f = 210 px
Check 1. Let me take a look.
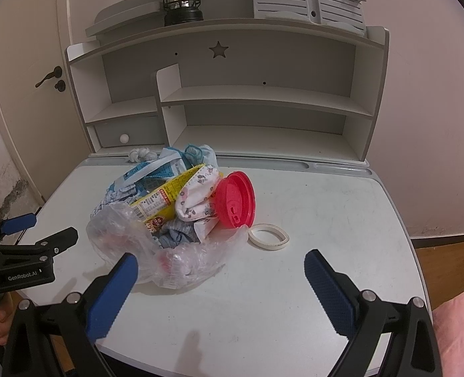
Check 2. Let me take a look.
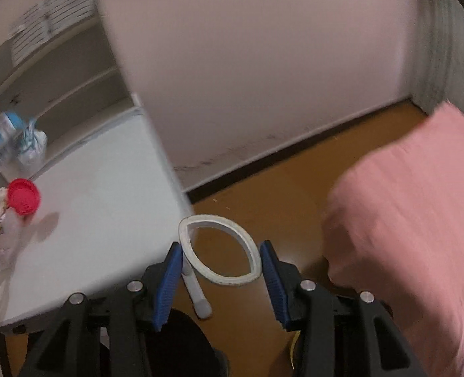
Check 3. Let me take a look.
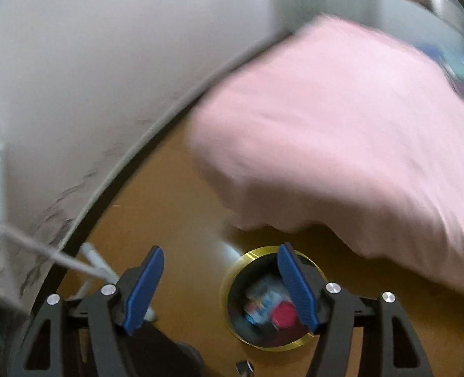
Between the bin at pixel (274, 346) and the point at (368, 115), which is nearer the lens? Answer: bin at pixel (274, 346)
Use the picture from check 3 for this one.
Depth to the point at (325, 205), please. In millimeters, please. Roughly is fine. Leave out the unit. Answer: 345
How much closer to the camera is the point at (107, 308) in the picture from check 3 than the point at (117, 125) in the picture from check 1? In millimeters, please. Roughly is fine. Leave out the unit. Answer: 409
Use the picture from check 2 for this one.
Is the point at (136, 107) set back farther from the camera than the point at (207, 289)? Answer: no
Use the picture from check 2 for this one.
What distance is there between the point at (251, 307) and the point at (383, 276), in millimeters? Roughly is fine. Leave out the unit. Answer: 501
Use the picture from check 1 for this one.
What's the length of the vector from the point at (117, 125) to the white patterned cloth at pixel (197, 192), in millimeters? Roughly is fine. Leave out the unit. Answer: 381
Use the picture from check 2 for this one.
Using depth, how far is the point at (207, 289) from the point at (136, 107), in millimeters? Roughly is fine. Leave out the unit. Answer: 698
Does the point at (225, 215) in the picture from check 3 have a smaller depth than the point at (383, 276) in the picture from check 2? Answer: no
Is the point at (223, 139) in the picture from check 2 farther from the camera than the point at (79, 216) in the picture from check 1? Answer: yes
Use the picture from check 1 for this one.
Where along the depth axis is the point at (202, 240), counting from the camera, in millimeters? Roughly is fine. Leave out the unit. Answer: 251
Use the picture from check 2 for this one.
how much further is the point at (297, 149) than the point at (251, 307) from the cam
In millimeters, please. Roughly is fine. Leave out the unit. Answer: 530
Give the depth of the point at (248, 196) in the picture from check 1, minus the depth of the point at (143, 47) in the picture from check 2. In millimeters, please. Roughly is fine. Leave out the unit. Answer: -211
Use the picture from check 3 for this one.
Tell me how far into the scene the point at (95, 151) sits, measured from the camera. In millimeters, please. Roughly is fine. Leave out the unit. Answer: 762
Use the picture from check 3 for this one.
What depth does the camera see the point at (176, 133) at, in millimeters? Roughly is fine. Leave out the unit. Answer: 1142
